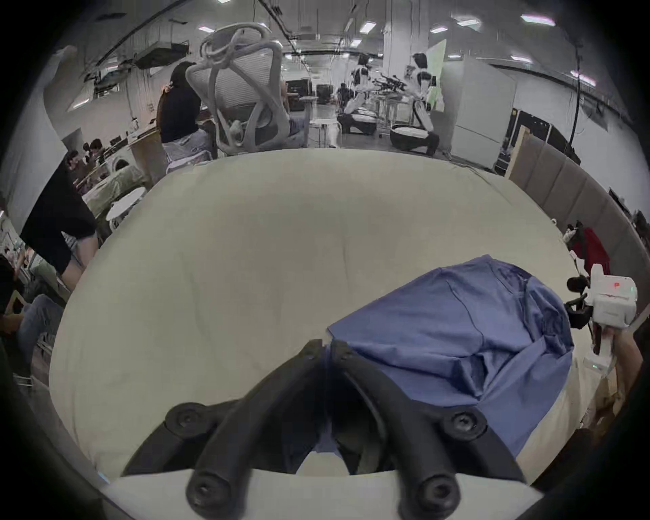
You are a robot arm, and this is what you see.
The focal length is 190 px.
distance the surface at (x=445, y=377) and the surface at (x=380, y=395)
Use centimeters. Around 20.0 cm
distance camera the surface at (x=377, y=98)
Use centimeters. Around 253.3 cm
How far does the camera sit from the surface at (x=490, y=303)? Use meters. Around 0.251 m
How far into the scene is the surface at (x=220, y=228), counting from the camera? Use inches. Around 15.3 in
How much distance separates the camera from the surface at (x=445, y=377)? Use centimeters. Around 18.3 cm
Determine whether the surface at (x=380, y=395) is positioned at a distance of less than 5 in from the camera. Yes
